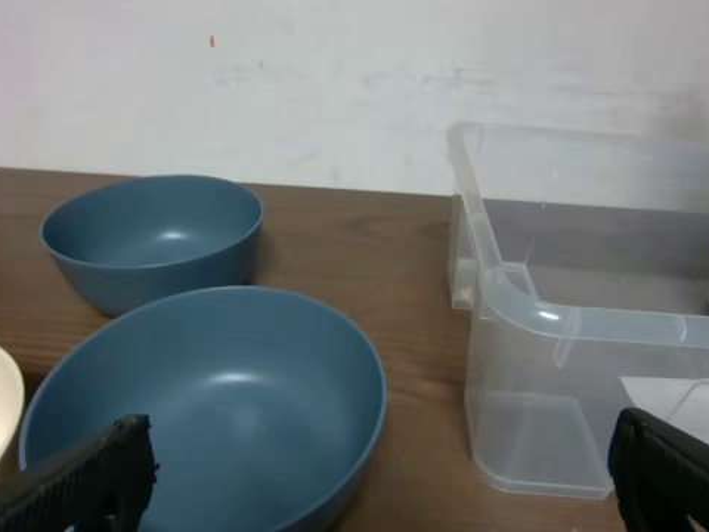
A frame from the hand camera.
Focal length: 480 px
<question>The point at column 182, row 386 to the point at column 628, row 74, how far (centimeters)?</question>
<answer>Around 54.5 centimetres, point to point.</answer>
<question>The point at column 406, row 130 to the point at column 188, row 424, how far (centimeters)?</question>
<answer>Around 41.1 centimetres, point to point.</answer>
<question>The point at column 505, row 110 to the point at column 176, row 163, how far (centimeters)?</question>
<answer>Around 40.9 centimetres, point to point.</answer>
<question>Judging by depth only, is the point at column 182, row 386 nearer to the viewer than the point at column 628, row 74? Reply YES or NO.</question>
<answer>YES</answer>
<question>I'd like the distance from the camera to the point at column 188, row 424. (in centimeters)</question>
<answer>It's about 29.5 centimetres away.</answer>
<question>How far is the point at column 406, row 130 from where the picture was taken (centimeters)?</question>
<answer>Around 56.9 centimetres.</answer>
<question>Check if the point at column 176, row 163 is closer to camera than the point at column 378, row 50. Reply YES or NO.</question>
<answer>NO</answer>
